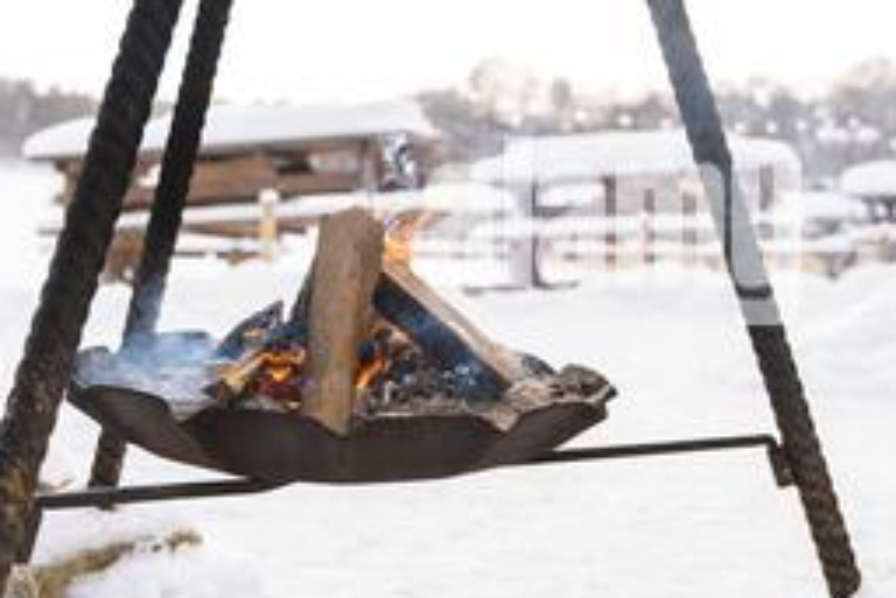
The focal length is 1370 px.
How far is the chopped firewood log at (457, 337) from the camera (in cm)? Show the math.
Endpoints: (377, 280), (513, 387)
Actual size ≈ 36.3 cm
Size in pixels = √((513 − 377)² + (387 − 280)²) = 173 px
Distance = focal length × actual size / size in pixels = 1370 × 36.3 / 173 = 287.5 cm
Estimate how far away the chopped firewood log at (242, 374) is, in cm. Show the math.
Endpoints: (216, 395), (266, 353)
Actual size ≈ 12.5 cm
Size in pixels = √((266 − 216)² + (395 − 353)²) = 65 px
Distance = focal length × actual size / size in pixels = 1370 × 12.5 / 65 = 263.5 cm
